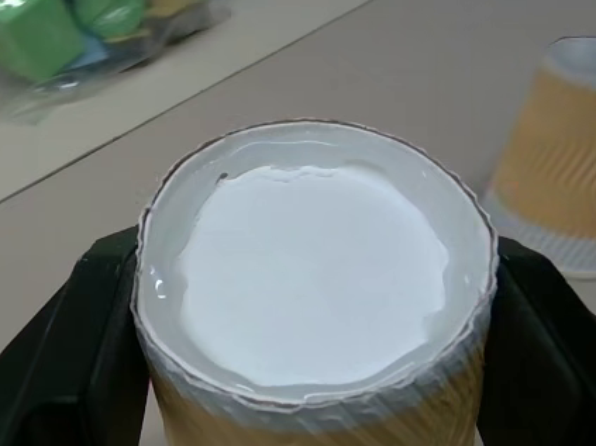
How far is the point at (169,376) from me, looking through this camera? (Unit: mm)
About 69 mm from the camera.
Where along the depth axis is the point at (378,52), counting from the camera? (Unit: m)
It's roughly 0.442 m from the lens.
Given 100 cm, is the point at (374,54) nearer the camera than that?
Yes.
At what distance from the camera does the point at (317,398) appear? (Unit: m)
Approximately 0.064 m.
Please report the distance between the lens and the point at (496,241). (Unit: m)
Close to 0.083 m.
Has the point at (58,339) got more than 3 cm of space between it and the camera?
Yes.
